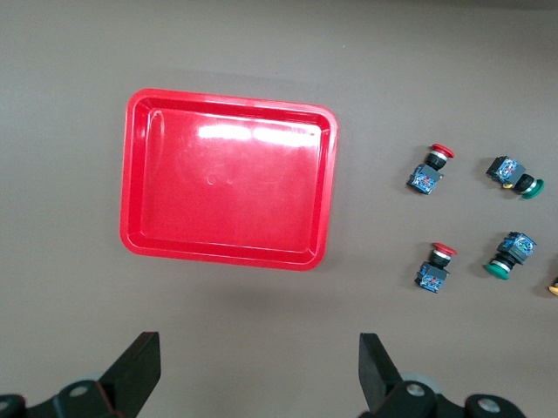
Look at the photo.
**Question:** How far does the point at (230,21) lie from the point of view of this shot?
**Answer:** 21.1 inches

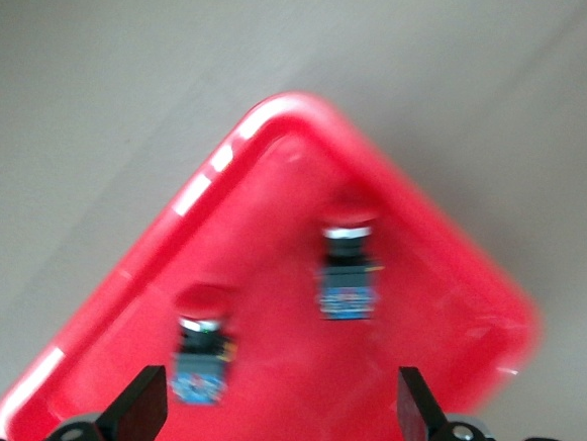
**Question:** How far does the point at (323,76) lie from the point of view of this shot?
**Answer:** 10.5 inches

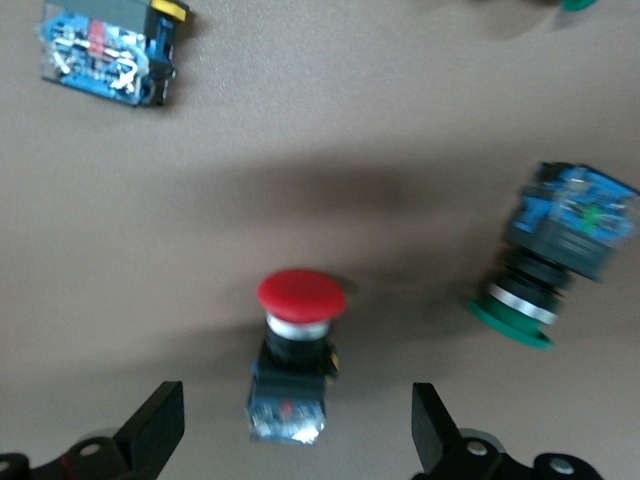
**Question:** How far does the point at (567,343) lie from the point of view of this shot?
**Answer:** 8.1 inches

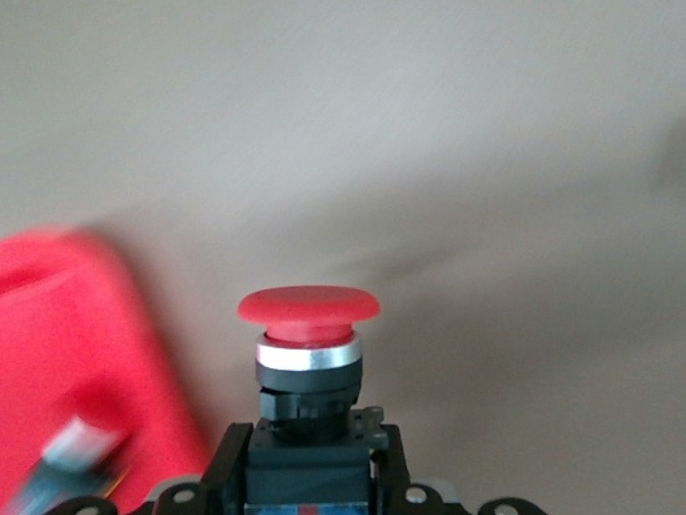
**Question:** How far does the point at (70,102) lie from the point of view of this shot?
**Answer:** 9.5 inches

